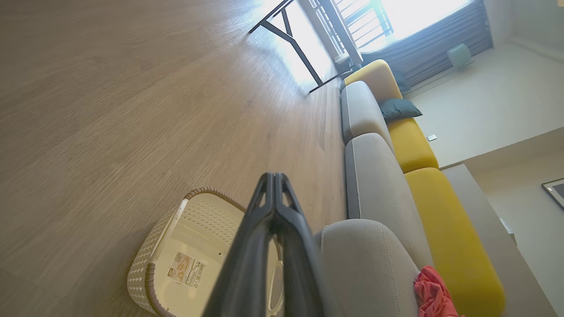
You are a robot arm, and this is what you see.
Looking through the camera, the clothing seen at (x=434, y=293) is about 57 cm away.
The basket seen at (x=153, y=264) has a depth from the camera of 31 cm.
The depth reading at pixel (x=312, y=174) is 122 cm.
